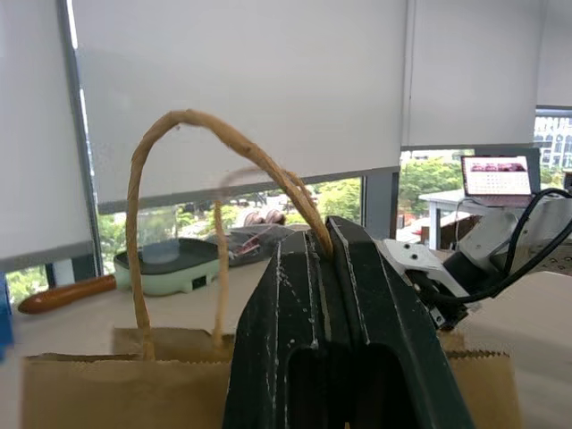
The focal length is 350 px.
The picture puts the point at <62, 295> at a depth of 538 mm.
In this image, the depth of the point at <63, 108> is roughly 691 mm.
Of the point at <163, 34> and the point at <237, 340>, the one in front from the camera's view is the point at <237, 340>.
